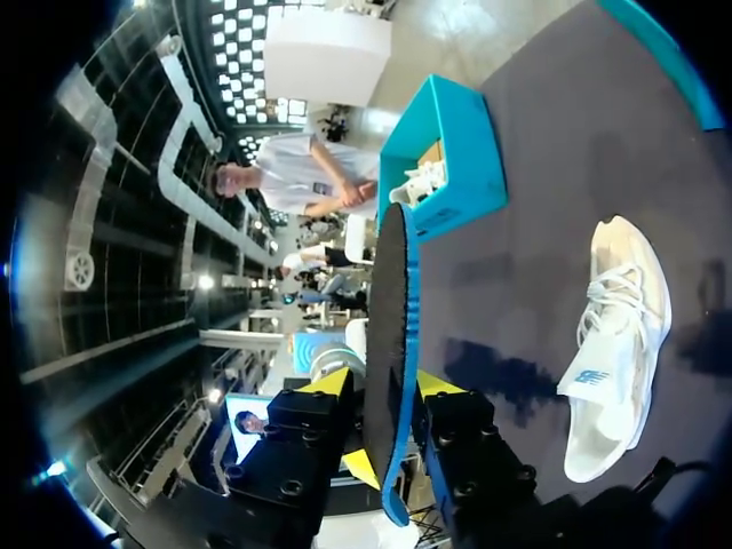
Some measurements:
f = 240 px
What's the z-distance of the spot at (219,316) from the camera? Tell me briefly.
The camera is 6.08 m from the spot at (219,316).
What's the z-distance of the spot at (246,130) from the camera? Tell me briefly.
The camera is 5.16 m from the spot at (246,130).
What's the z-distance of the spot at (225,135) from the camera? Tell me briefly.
The camera is 5.07 m from the spot at (225,135).
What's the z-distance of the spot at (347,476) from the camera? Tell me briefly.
The camera is 2.05 m from the spot at (347,476).
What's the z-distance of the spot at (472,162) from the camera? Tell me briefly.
The camera is 0.37 m from the spot at (472,162).
